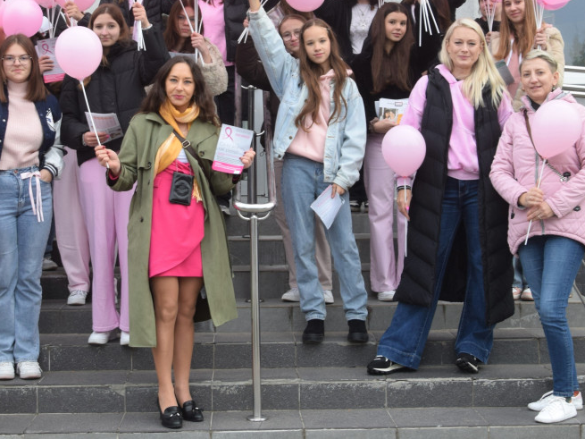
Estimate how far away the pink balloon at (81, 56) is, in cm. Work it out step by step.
Edges: (78, 26), (78, 80)
Physical size ~ 27.0 cm
Apparent size = 80 - 26 = 54 px
Focal length ~ 860 px
Distance from the camera = focal length * physical size / apparent size = 860 * 27.0 / 54 = 430.0 cm
